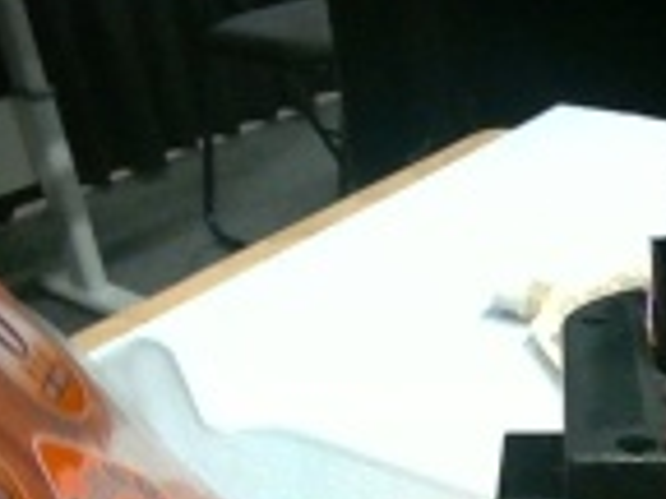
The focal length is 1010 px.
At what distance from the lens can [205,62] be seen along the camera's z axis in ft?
8.830

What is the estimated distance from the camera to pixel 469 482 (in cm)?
37.0

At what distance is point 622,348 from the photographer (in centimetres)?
9.6

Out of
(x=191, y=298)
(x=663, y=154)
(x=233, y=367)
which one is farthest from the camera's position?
(x=663, y=154)

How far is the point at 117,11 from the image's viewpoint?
2509 mm

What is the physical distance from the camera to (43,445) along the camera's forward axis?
0.216 metres

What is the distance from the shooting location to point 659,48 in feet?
4.586

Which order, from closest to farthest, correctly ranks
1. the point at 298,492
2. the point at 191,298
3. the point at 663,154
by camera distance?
the point at 298,492
the point at 191,298
the point at 663,154

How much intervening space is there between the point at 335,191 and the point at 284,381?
1.947 metres

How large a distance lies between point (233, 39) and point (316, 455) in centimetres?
172.2

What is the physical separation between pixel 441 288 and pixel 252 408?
129 millimetres

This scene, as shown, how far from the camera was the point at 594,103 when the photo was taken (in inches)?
59.71

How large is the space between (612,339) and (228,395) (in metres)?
0.366

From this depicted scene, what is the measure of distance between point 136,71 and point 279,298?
6.967 feet

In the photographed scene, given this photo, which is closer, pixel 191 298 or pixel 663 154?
pixel 191 298

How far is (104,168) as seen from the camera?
2573 mm

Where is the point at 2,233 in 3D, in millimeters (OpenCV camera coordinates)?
(-682, -25, 2375)

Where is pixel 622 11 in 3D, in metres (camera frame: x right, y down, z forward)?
(0.413, -0.344, 1.425)

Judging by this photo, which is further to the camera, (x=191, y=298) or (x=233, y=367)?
(x=191, y=298)

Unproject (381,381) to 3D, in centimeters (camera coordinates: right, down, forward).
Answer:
(2.2, 5.8, 44.4)

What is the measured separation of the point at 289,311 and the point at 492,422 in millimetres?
147

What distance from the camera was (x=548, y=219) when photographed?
57.9cm
